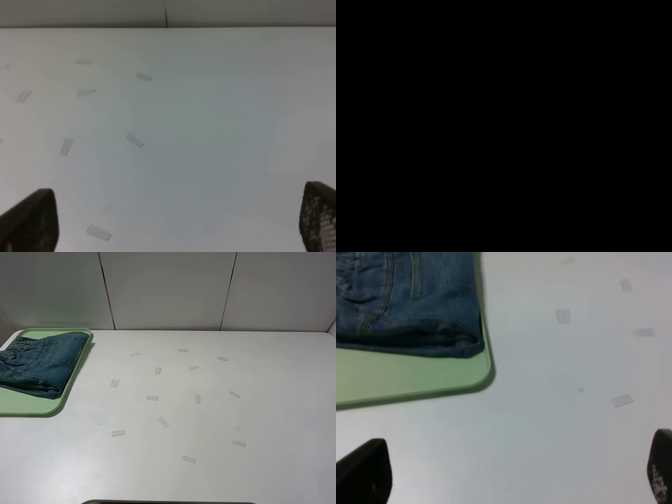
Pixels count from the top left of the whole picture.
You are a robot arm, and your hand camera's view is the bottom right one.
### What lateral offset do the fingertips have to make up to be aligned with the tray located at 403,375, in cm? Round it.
11 cm to the left.

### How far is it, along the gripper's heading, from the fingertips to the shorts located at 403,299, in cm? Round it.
22 cm.

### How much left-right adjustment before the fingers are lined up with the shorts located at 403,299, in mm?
118 mm to the left.

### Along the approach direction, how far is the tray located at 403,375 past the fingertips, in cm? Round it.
16 cm.

